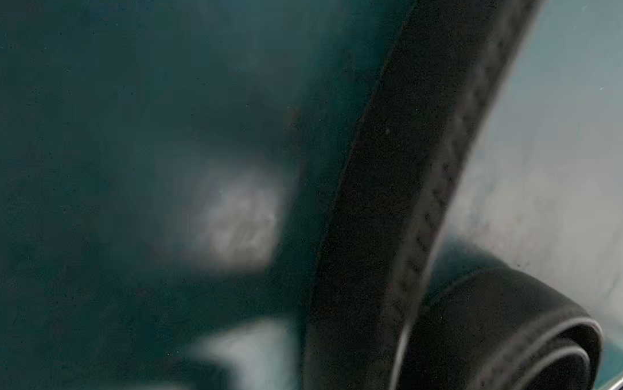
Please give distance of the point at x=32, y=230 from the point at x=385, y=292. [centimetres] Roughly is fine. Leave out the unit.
6
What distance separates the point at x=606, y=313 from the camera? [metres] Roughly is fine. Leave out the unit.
0.20
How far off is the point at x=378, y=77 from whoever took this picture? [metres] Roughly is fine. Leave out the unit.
0.09
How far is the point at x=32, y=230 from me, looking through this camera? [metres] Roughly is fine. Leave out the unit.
0.07
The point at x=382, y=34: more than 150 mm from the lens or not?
No
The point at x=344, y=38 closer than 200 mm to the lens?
Yes
